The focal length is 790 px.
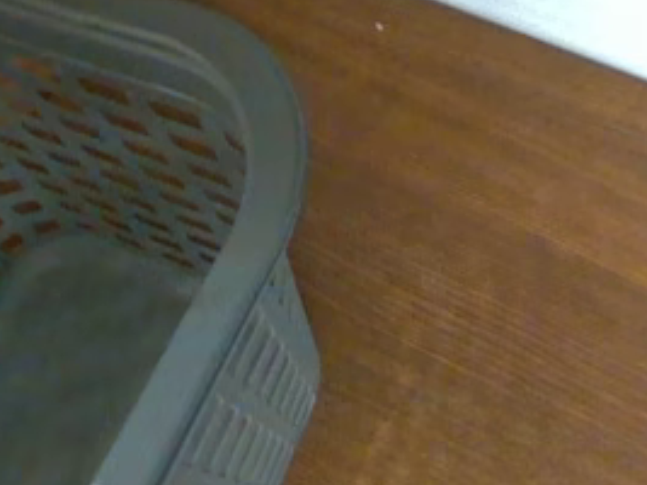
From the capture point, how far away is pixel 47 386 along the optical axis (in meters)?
0.539

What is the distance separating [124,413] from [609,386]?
307mm

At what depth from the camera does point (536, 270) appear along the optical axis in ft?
1.702

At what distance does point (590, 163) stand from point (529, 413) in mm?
185

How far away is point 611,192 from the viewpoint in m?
0.528

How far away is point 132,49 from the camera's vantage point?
296 millimetres

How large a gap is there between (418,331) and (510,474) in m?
0.110

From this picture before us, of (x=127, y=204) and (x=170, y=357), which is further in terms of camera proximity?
(x=127, y=204)

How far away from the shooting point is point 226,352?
0.234 meters

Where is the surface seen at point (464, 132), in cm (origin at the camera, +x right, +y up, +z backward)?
(10.4, 8.1, -57.4)

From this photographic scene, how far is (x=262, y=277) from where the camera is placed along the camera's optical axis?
9.27 inches

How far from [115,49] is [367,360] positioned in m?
0.283

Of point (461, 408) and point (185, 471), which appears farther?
point (461, 408)

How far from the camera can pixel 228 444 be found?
34.3 cm

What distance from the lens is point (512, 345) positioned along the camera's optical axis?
50.1 cm

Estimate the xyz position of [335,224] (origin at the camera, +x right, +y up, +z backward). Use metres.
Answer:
(0.010, 0.013, -0.566)

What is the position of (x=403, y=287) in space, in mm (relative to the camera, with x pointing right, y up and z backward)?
(56, -31, -535)

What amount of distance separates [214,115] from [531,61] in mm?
367

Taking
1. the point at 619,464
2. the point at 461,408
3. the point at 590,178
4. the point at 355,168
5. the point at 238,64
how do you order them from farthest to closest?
the point at 355,168, the point at 590,178, the point at 461,408, the point at 619,464, the point at 238,64

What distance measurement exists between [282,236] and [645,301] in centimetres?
34.0

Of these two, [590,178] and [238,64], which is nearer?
[238,64]

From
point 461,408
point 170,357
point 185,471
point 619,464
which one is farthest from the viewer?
point 461,408

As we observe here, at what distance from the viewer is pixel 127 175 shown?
16.73 inches
